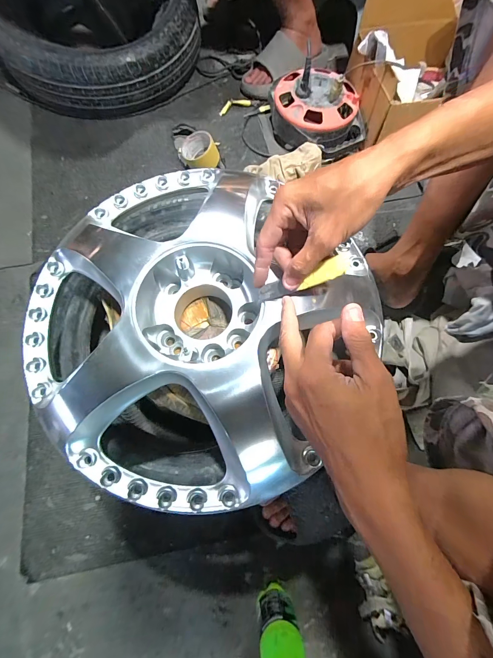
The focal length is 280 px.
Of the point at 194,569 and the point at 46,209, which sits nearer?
the point at 194,569

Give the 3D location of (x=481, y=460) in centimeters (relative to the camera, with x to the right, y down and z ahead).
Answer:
(26.9, 15.0, 32.4)

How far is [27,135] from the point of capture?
752 millimetres

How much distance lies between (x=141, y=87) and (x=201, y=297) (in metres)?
0.683

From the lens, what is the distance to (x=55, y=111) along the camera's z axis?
77.8cm

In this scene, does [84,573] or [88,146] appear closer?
[84,573]

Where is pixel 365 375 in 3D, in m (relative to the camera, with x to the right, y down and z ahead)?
(0.088, 0.034, 0.209)

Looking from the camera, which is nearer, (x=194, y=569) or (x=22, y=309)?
(x=194, y=569)

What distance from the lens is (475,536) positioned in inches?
7.66

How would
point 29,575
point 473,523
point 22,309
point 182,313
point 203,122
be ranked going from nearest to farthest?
point 473,523
point 182,313
point 29,575
point 22,309
point 203,122

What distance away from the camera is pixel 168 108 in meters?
0.798

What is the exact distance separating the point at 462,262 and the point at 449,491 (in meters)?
0.601

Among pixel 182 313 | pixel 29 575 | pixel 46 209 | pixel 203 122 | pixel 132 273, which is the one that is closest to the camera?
pixel 132 273

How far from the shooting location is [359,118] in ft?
2.303

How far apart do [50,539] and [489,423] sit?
2.114ft

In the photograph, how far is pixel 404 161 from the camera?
21.8 cm

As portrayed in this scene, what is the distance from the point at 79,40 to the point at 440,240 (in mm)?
1226

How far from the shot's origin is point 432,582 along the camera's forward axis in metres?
0.163

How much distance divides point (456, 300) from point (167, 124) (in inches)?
33.57

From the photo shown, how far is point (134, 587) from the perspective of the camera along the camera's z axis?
18.14 inches

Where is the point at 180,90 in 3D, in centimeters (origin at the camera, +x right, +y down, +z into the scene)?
(-18.9, -68.3, 81.0)

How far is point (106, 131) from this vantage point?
0.746m

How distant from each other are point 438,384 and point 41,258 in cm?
84.3
